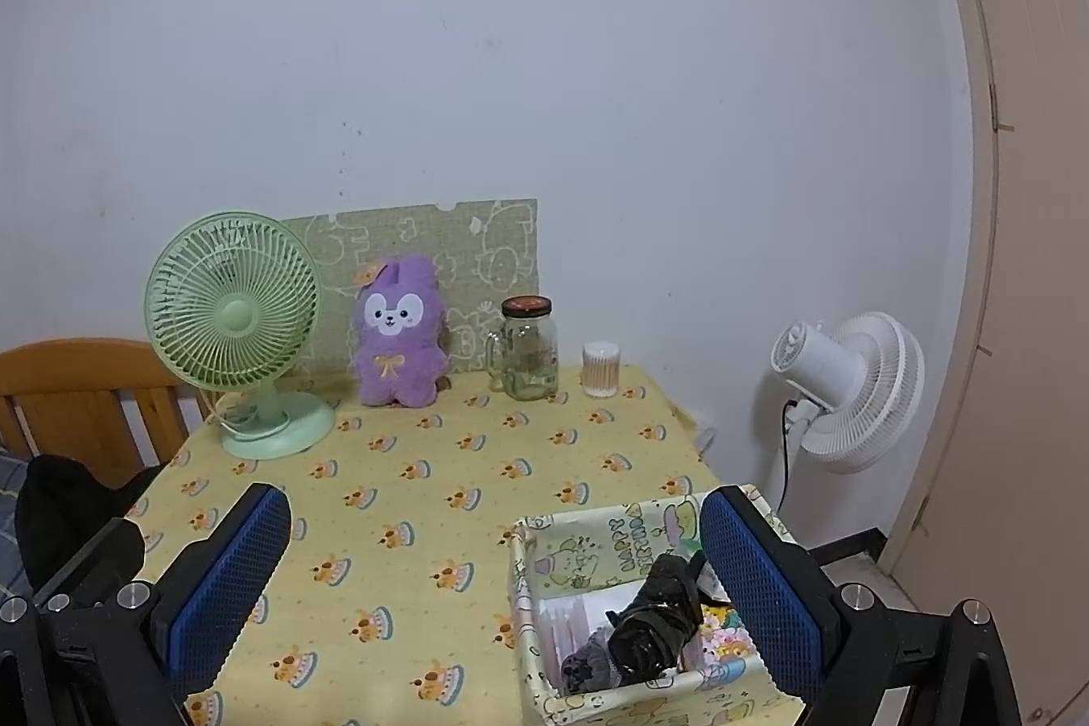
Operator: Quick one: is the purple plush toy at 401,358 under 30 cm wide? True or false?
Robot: true
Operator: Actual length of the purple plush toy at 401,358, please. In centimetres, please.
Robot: 22.0 cm
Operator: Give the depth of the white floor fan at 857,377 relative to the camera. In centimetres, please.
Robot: 65.4 cm
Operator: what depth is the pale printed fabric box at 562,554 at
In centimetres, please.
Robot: 34.5 cm
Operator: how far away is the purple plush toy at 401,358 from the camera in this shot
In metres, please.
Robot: 0.701 m
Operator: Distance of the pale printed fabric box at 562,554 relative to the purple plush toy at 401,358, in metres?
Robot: 0.424 m
